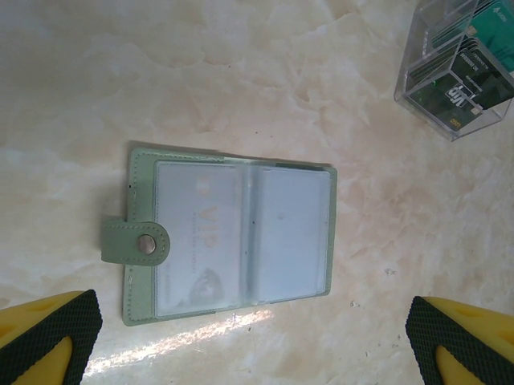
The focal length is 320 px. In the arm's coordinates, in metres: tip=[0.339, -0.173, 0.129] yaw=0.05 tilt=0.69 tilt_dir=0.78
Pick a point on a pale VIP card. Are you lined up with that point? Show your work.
Pale VIP card: at (197, 196)
Going straight down, the gripper lands at: (173, 259)
Error right in the picture ~ 0.026 m
Error up in the picture ~ 0.032 m
Picture right, in the arm's axes = (cos(yaw), sin(yaw)) = (cos(0.05), sin(0.05)) = (0.999, 0.050)
Picture up, in the arm's axes = (-sin(yaw), cos(yaw)) = (-0.050, 0.999)
Move = error right * picture right + error up * picture up = 0.026 * (0.999, 0.050) + 0.032 * (-0.050, 0.999) = (0.024, 0.033) m
New position = tip + move = (0.339, -0.173) + (0.024, 0.033) = (0.363, -0.140) m
Distance to move = sqrt(0.024**2 + 0.033**2) = 0.041 m
Lined up (within 0.02 m)? 0.041 >= 0.02, so no
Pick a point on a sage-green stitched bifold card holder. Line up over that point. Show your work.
Sage-green stitched bifold card holder: at (222, 233)
Going straight down, the gripper lands at: (173, 259)
Error right in the picture ~ 0.041 m
Error up in the picture ~ 0.008 m
Picture right, in the arm's axes = (cos(yaw), sin(yaw)) = (cos(0.05), sin(0.05)) = (0.999, 0.050)
Picture up, in the arm's axes = (-sin(yaw), cos(yaw)) = (-0.050, 0.999)
Move = error right * picture right + error up * picture up = 0.041 * (0.999, 0.050) + 0.008 * (-0.050, 0.999) = (0.041, 0.010) m
New position = tip + move = (0.339, -0.173) + (0.041, 0.010) = (0.380, -0.163) m
Distance to move = sqrt(0.041**2 + 0.010**2) = 0.042 m
Already lined up (within 0.02 m)? 0.042 >= 0.02, so no
